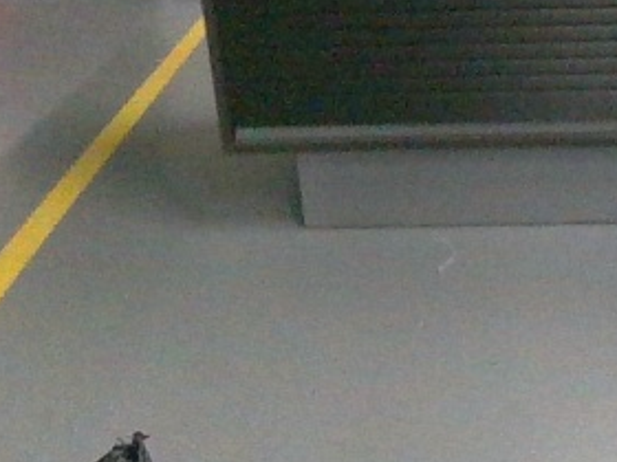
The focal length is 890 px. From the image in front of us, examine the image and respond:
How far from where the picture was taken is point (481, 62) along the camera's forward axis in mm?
1190

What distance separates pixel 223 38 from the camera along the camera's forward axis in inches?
48.74

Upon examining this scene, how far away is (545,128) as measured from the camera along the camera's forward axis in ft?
3.991

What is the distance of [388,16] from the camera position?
3.882ft

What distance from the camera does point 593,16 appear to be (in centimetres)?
114.4

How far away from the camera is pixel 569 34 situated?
115.7 centimetres

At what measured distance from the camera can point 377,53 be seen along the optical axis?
1206mm
